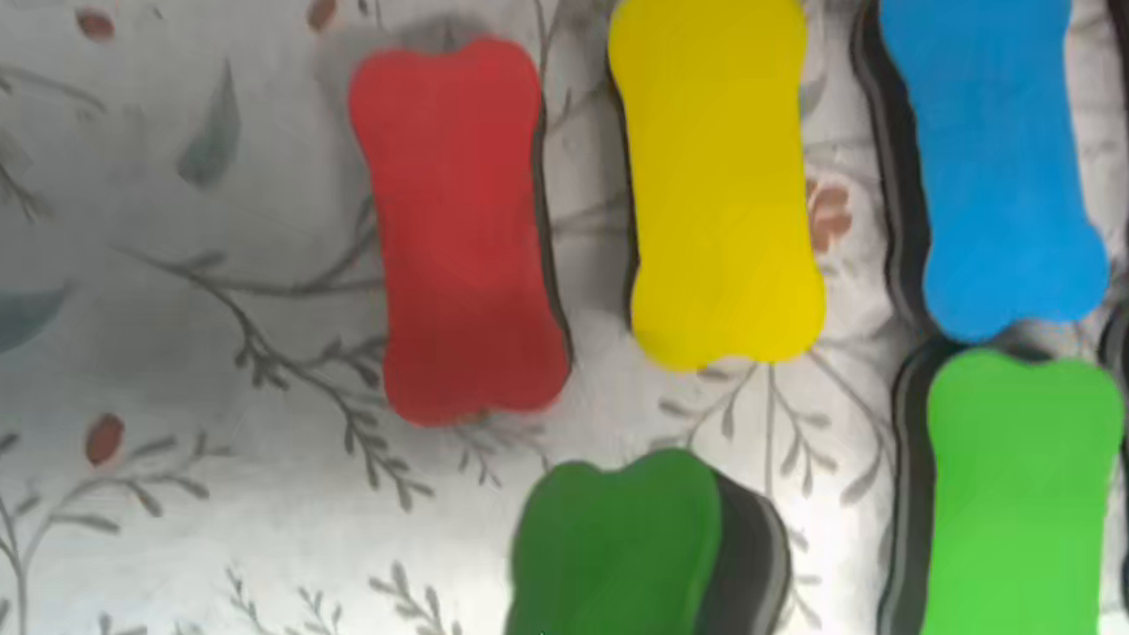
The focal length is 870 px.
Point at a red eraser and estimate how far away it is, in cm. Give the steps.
Position in the image: (443, 111)
Edge pixels: (380, 242), (543, 221)
Size in the image = √((543 - 380)² + (242 - 221)²) = 164 px
True size ≈ 3.1 cm
Distance from the camera = focal length × true size / size in the image = 870 × 3.1 / 164 = 16.4 cm
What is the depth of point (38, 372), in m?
0.191
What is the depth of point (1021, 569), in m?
0.174
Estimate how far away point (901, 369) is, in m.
0.191
